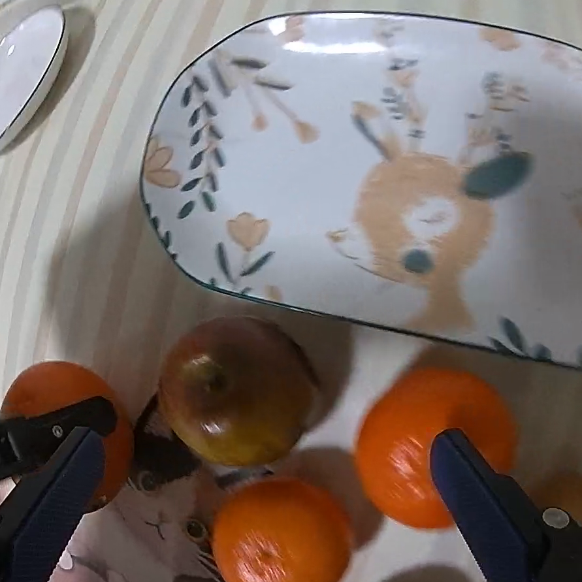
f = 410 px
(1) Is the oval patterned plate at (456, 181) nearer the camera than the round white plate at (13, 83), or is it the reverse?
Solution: Should be the oval patterned plate.
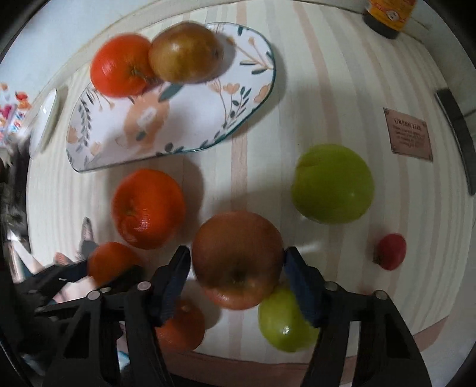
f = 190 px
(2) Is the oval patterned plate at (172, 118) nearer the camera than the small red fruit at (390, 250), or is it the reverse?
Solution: Should be the small red fruit.
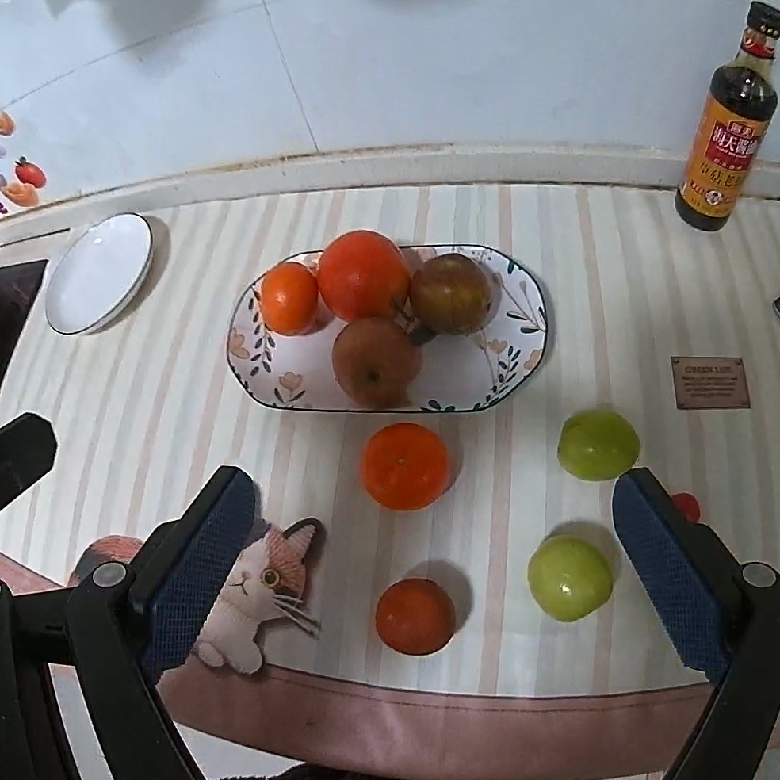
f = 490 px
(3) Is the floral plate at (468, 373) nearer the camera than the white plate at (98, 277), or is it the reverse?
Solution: Should be the floral plate.
